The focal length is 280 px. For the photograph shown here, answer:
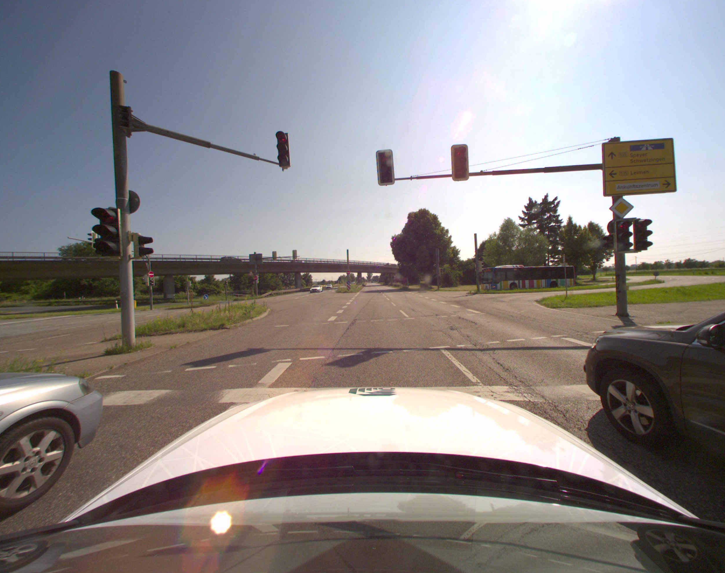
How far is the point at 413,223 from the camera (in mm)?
51305

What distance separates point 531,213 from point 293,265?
5301cm

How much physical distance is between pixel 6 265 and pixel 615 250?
57.7 meters

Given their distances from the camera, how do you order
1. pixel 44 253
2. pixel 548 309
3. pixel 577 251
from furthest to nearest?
pixel 577 251, pixel 44 253, pixel 548 309

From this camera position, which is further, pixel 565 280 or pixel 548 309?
pixel 565 280

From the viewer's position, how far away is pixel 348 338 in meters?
7.79

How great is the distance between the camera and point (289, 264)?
65.0 m

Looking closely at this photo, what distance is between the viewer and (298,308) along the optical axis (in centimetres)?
1748

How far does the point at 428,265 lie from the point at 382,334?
47.4 m

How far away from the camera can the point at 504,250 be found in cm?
4476

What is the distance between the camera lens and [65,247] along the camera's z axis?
65960mm

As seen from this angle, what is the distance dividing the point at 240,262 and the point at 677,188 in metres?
57.5

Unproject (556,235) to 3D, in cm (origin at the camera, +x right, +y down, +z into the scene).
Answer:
(3808, -988, 5463)

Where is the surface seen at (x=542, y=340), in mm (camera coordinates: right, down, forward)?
(4417, 1302, 6862)

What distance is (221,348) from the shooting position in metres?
6.96

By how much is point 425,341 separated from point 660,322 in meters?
4.64

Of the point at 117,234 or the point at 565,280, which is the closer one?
the point at 117,234

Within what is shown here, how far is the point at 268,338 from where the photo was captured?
315 inches

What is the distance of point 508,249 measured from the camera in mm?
44079

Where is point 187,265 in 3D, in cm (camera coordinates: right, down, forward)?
(-3026, -372, 4980)

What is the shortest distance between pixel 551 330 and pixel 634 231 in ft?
19.4

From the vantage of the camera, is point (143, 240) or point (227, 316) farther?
point (227, 316)

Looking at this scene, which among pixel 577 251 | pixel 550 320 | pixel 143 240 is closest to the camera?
pixel 143 240
